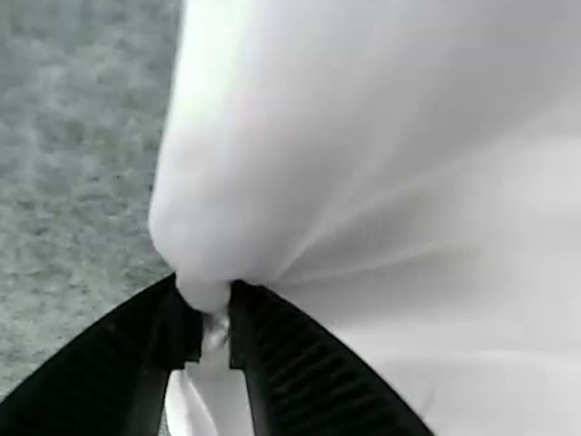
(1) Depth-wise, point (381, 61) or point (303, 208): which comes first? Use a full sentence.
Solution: Measured from the camera, the closer of point (381, 61) and point (303, 208) is point (381, 61).
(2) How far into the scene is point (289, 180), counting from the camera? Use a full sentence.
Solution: The camera is separated from point (289, 180) by 92 mm.
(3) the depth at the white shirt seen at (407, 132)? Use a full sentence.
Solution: Relative to the camera, the white shirt seen at (407, 132) sits at a depth of 86 mm.
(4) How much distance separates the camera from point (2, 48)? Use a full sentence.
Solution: Point (2, 48) has a depth from the camera of 72 mm.
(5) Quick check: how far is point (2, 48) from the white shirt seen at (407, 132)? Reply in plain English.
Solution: Straight-line distance, point (2, 48) to the white shirt seen at (407, 132): 54 mm.
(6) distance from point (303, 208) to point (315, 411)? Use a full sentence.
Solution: The distance from point (303, 208) to point (315, 411) is 30 mm.
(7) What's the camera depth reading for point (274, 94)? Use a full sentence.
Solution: Point (274, 94) lies at roughly 78 mm from the camera.
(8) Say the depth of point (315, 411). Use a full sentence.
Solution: The camera sees point (315, 411) at a depth of 91 mm.
